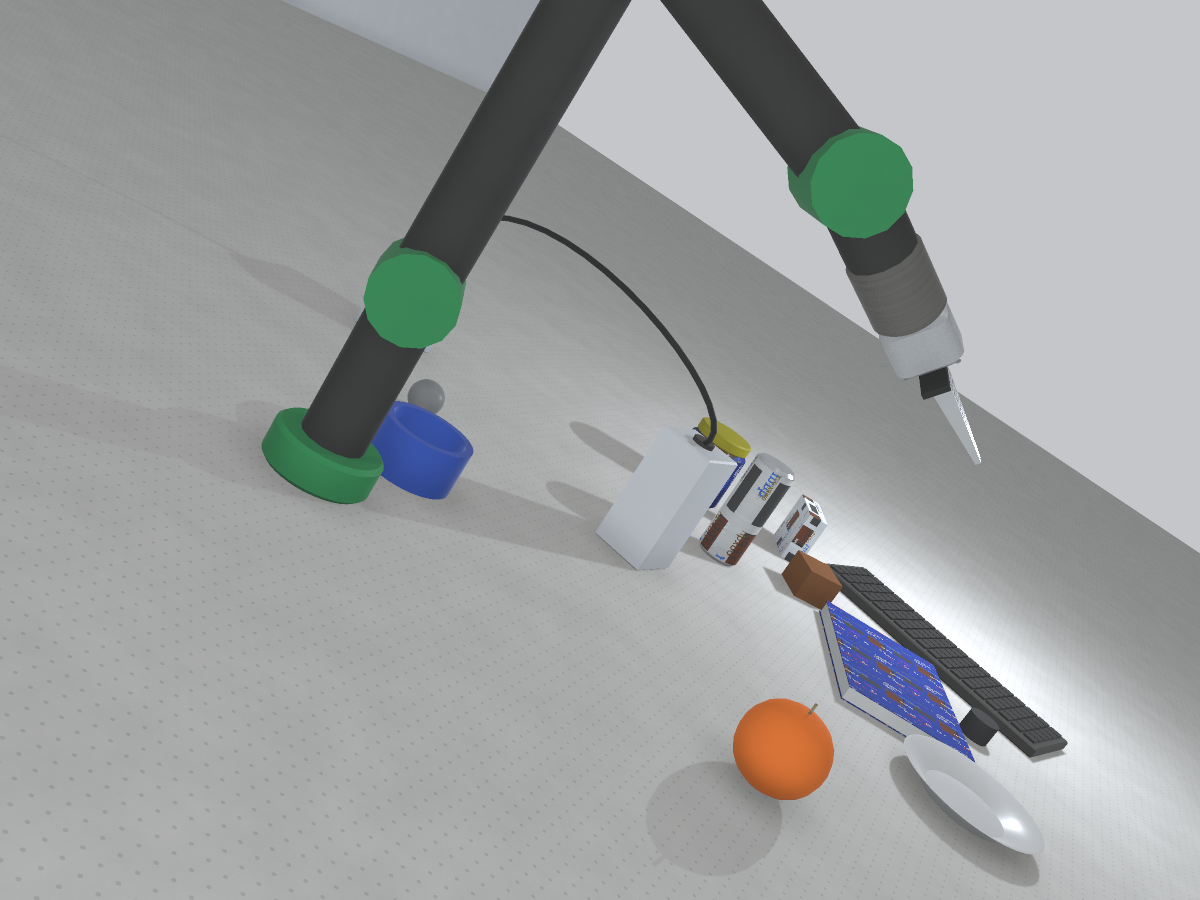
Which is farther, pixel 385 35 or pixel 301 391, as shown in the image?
pixel 385 35

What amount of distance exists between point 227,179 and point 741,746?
45.39 inches

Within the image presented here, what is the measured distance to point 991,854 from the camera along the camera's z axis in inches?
44.52

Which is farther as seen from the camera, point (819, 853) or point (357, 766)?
point (819, 853)

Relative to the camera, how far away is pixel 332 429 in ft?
3.262

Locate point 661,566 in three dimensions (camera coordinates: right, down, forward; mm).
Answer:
(66, 124, 1299)

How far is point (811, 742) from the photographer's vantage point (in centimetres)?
94.8

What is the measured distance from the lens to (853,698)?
1268 mm

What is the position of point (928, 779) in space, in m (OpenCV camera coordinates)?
(0.323, 0.324, 1.195)

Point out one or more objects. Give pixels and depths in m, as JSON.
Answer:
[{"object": "can", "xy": [746, 509], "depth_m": 1.411}, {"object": "ball", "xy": [427, 395], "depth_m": 1.281}]

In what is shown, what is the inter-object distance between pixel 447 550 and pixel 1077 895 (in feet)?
2.252

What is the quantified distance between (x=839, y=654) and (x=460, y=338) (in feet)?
2.198

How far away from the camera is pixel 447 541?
106.4 cm

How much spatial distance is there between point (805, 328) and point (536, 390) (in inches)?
108.83

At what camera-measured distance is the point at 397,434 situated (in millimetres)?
1099

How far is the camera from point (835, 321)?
519.2cm

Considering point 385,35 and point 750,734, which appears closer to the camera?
point 750,734

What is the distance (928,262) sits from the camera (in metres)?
0.946
